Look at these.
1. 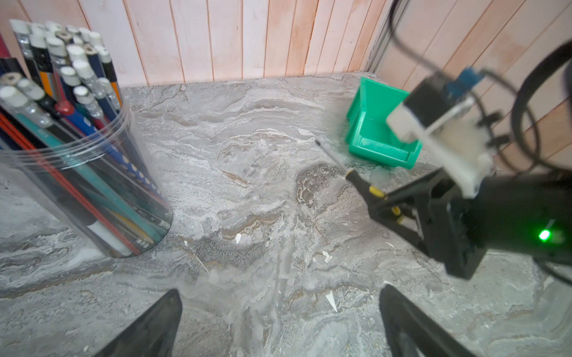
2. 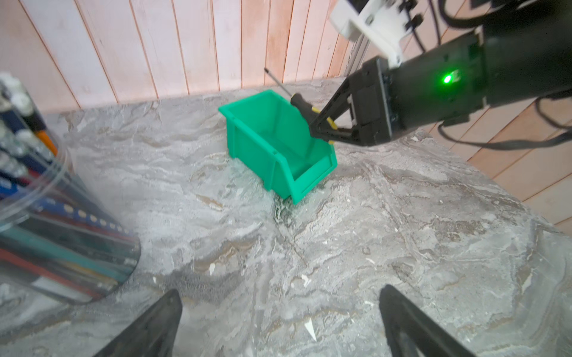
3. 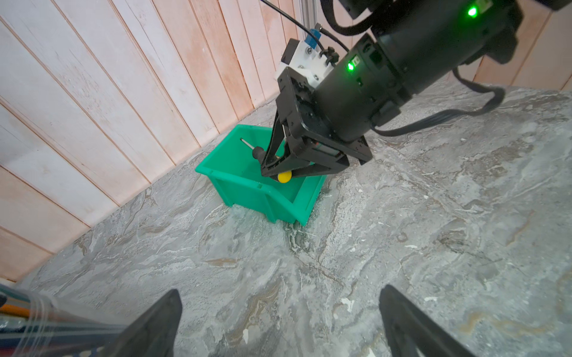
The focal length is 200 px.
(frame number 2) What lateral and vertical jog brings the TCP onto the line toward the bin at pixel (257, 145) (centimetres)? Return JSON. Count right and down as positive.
{"right_cm": -3.2, "down_cm": -0.1}

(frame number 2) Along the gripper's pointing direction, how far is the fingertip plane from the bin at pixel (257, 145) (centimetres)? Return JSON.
{"answer_cm": 22.8}

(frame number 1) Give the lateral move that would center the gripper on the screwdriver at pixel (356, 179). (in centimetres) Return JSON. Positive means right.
{"right_cm": 10.2}

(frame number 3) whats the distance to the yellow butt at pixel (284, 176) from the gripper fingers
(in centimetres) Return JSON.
{"answer_cm": 15.0}

